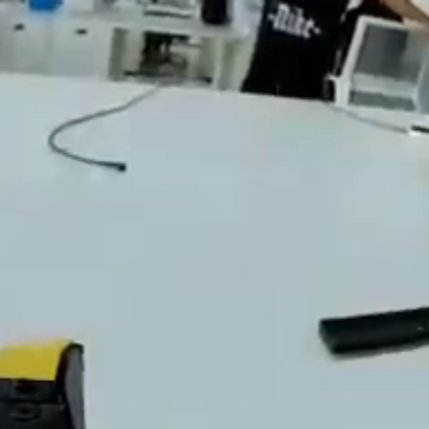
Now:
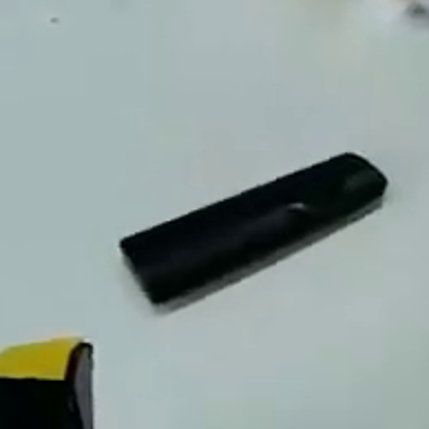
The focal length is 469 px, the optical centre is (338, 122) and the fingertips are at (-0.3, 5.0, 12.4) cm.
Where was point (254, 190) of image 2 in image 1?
[398, 312]
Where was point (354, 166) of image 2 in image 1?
out of view
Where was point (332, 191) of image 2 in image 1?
out of view
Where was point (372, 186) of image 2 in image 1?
out of view
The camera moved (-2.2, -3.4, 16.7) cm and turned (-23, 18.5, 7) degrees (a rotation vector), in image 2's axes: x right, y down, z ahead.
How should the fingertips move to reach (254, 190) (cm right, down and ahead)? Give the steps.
In image 1: (398, 312)
Lens distortion: too large to triangulate
Depth ≈ 24.6 cm
Right of the camera ≈ -4.5 cm
Down from the camera ≈ 3.7 cm
From the fingertips = (right, down, depth) - fingertips = (-4.5, 3.7, 24.6) - (-0.3, 5.0, 12.4) = (-4.2, -1.3, 12.2) cm
Between the fingers? no
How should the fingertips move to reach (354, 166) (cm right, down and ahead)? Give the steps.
In image 1: out of view, so can't triangulate
Depth ≈ 27.9 cm
Right of the camera = (x - centre x) × depth / focal length = (354 - 338) × 27.9 / 469 = 1.0 cm
Down from the camera = (y - centre y) × depth / focal length = (166 - 122) × 27.9 / 469 = 2.6 cm
From the fingertips = (right, down, depth) - fingertips = (1.0, 2.6, 27.9) - (-0.3, 5.0, 12.4) = (1.3, -2.4, 15.5) cm
Between the fingers? no
